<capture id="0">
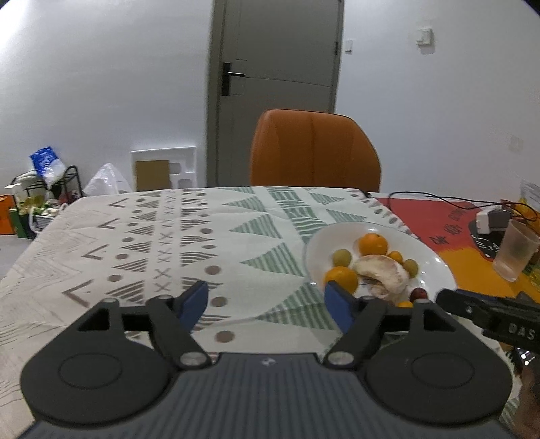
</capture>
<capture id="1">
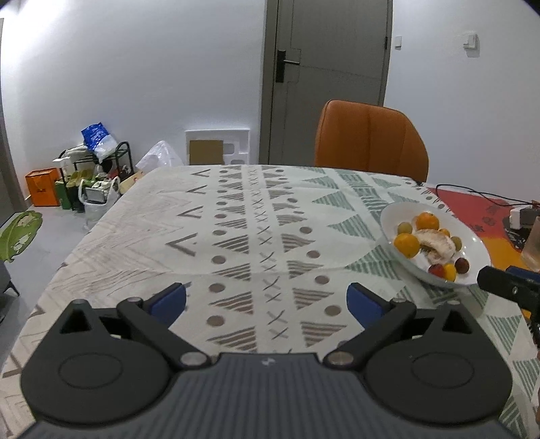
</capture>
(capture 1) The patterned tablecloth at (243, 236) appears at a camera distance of 35cm.
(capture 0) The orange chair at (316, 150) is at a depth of 82cm.
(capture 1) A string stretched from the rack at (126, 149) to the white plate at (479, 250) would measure 202cm.
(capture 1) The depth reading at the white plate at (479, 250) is 30cm.
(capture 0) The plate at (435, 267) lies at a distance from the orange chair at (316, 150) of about 62cm.
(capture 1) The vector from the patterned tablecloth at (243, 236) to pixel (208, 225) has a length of 6cm.
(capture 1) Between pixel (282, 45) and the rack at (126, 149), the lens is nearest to pixel (282, 45).
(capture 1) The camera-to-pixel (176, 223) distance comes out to 37cm.
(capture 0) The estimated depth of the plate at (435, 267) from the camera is 29cm.
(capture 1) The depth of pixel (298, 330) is 24cm.
